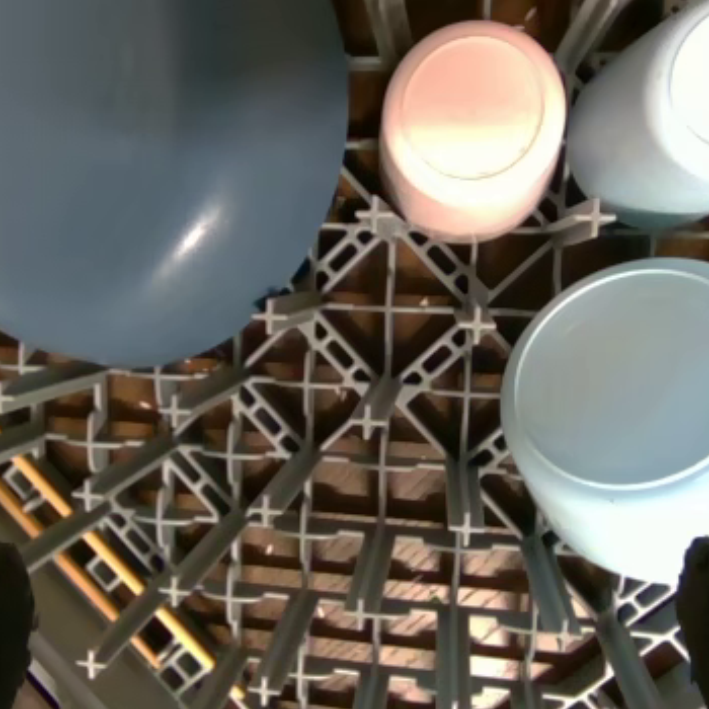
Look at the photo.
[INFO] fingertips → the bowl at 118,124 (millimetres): 183
